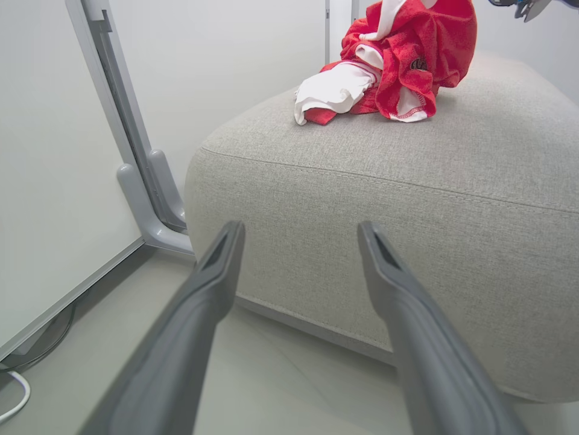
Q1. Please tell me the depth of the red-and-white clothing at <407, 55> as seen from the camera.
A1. around 12.5 inches

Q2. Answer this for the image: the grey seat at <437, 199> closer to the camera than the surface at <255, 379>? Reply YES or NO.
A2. YES

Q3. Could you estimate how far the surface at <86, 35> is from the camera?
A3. around 19.0 inches

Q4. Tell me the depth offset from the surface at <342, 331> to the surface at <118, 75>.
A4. around 6.2 inches

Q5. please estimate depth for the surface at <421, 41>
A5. around 12.8 inches

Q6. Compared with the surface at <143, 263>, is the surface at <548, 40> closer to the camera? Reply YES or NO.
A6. NO

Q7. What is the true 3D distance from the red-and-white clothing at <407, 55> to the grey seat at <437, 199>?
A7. around 6.9 inches

